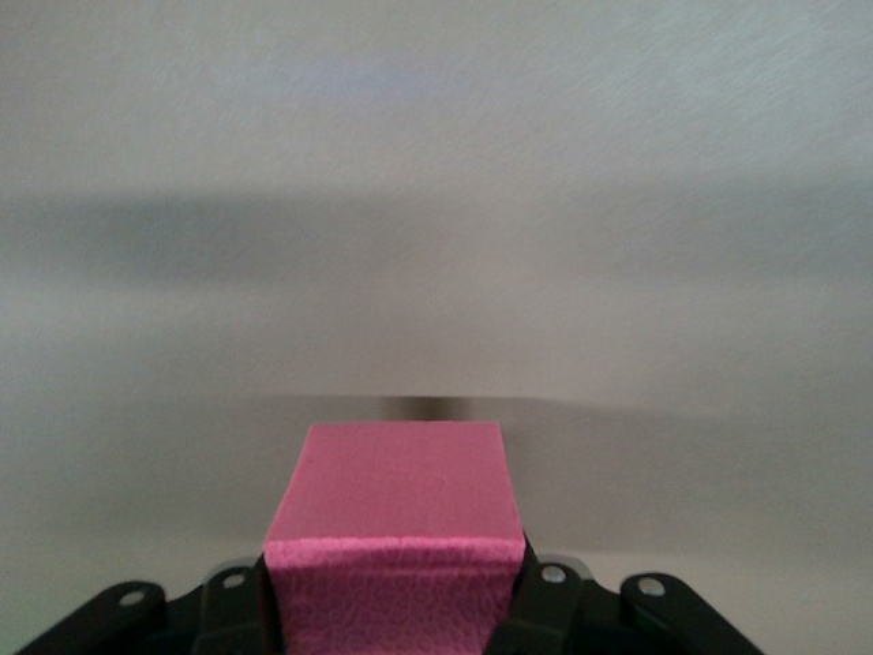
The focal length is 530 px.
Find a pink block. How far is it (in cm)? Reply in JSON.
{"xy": [396, 545], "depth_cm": 11.4}
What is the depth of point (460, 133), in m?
0.17
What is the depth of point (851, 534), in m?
0.20
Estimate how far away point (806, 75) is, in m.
0.15
